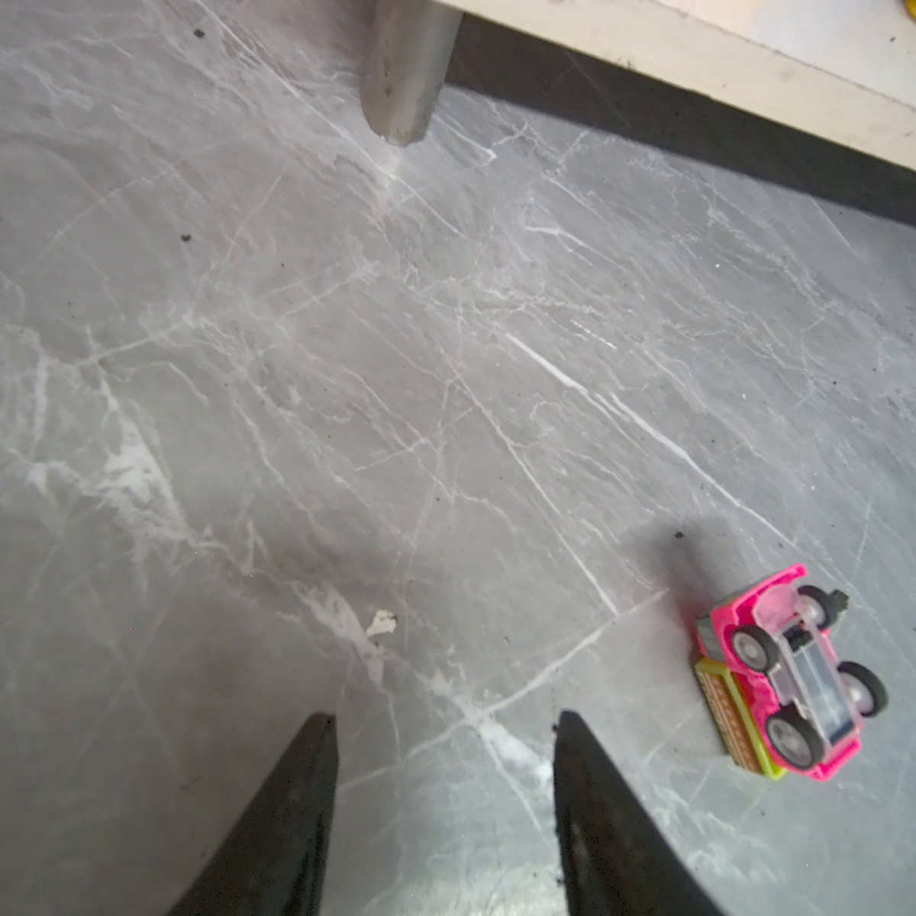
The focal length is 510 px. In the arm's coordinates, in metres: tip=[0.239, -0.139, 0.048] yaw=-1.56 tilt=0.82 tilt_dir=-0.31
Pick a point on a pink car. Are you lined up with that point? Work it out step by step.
Pink car: pixel (812, 698)
Going straight down, the gripper lands at: (392, 711)
Offset right in the picture ≈ 0.102 m
Offset up in the picture ≈ 0.003 m
Picture right, in the arm's axes = (cos(yaw), sin(yaw)) = (cos(-1.56), sin(-1.56)) = (0.011, -1.000)
Picture up, in the arm's axes = (-sin(yaw), cos(yaw)) = (1.000, 0.011)
Move = offset right × picture right + offset up × picture up = 0.102 × (0.011, -1.000) + 0.003 × (1.000, 0.011) = (0.004, -0.102) m
Target = tip + move = (0.239, -0.139) + (0.004, -0.102) = (0.243, -0.241) m
Distance to move = √(0.004² + (-0.102)²) = 0.102 m
Lined up (within 0.02 m)? 0.102 ≥ 0.02, so no
